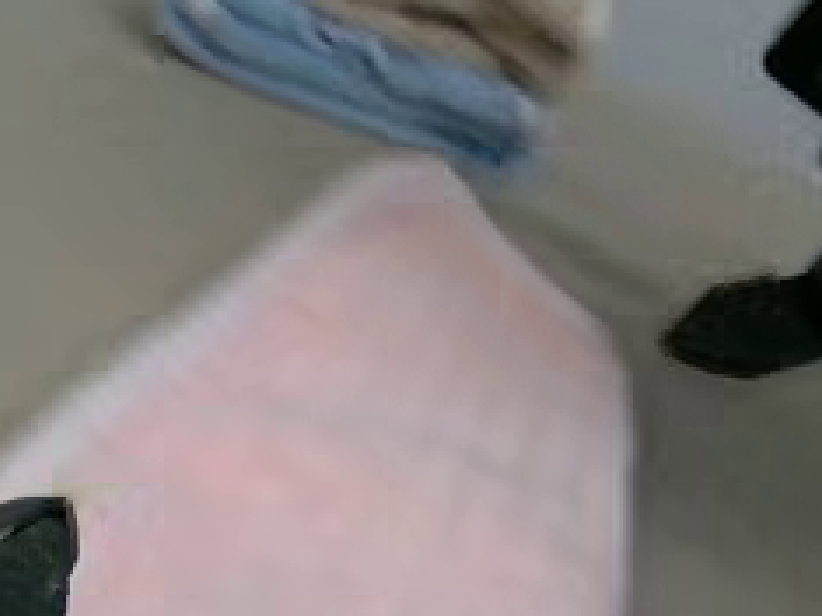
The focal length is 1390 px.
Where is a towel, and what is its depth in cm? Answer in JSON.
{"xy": [229, 22], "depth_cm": 48.3}
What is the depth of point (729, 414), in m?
0.416
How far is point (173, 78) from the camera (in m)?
0.471
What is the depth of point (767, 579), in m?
0.333
